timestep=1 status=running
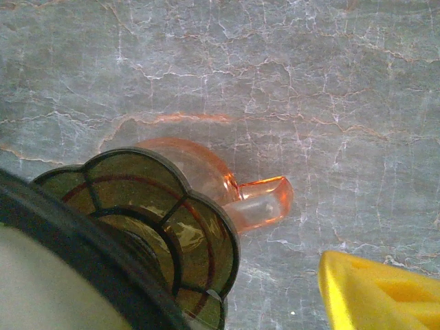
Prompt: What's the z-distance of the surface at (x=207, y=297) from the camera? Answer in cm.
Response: 10.5 cm

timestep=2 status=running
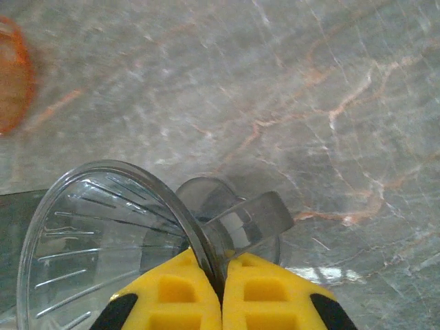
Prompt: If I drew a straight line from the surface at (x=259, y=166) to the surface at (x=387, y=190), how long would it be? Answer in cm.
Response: 7.7 cm

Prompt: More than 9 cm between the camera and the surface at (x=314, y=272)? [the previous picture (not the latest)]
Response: yes

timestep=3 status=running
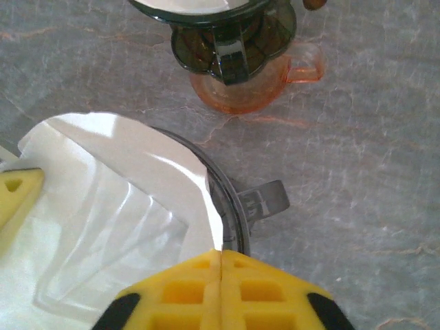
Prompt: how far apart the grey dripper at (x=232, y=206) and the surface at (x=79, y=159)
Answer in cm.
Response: 6.9 cm

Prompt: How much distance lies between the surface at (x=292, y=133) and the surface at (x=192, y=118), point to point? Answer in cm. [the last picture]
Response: 10.7 cm

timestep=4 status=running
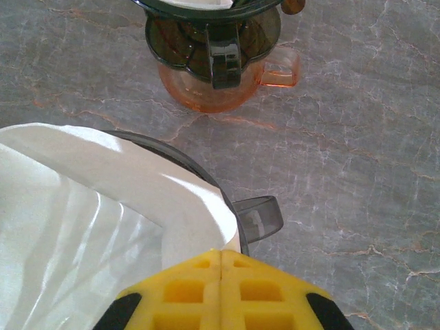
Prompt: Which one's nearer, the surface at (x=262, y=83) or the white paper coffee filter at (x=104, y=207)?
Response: the white paper coffee filter at (x=104, y=207)

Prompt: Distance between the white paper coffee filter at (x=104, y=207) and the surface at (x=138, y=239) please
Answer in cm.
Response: 2.6 cm

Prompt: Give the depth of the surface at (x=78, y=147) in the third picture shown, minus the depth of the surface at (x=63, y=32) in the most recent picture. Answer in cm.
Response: -16.0 cm

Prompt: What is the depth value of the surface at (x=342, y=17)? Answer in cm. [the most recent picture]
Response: 28.1 cm

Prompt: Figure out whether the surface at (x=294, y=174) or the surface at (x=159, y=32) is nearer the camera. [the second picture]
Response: the surface at (x=294, y=174)

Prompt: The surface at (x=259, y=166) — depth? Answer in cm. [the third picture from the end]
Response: 18.0 cm

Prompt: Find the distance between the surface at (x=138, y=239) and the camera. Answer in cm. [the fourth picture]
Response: 15.0 cm

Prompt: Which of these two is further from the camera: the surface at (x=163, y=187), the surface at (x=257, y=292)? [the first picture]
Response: the surface at (x=257, y=292)

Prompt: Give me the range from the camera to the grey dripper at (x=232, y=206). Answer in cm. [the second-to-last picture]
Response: 11.3 cm

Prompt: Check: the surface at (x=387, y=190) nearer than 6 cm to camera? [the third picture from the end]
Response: no

